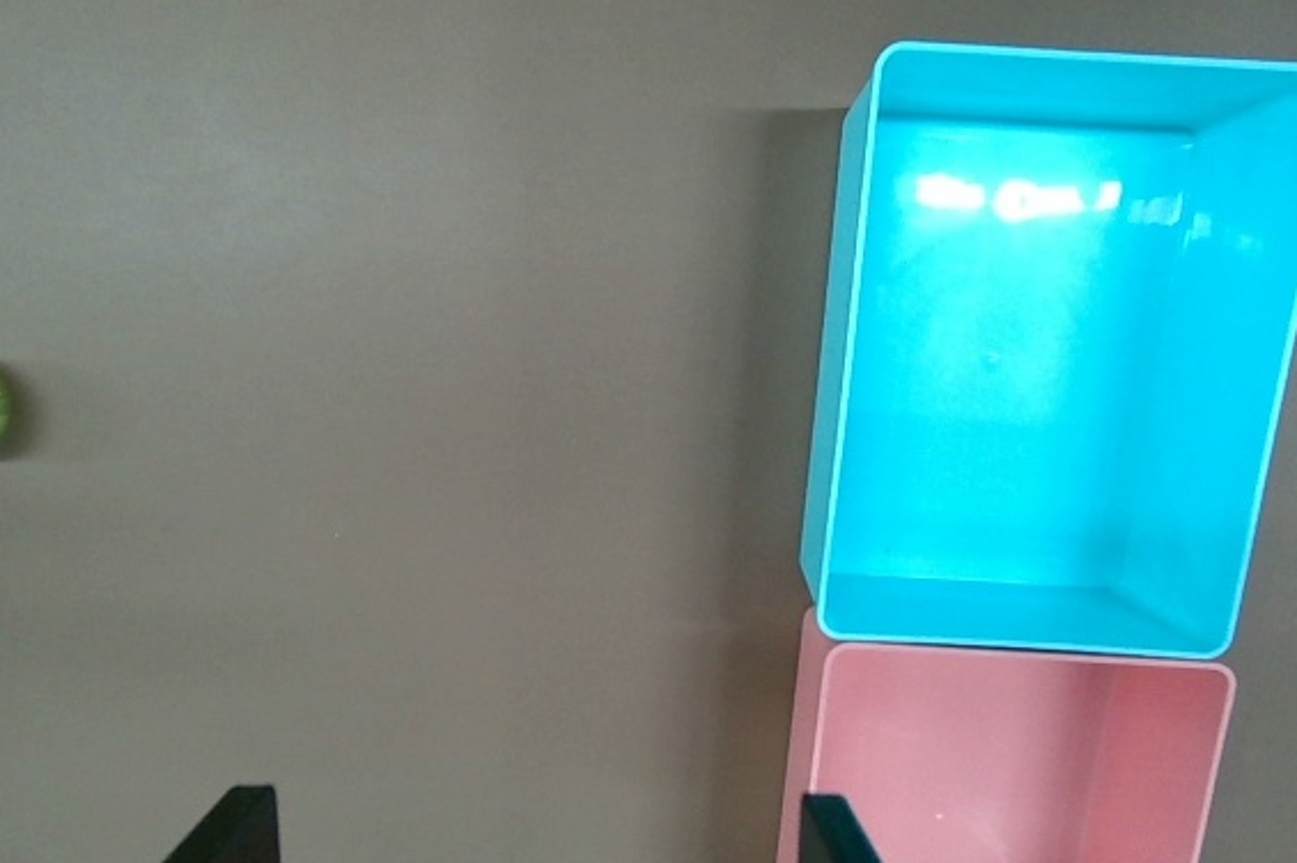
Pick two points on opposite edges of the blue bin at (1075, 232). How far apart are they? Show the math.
Physical span ≈ 32.5 cm
Edge pixels: (1036, 646), (1095, 53)
Span in the image = √((1095 - 1036)² + (646 - 53)²) = 596 px
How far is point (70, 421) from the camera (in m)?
0.591
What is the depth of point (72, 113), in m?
0.552
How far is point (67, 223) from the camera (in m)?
0.566
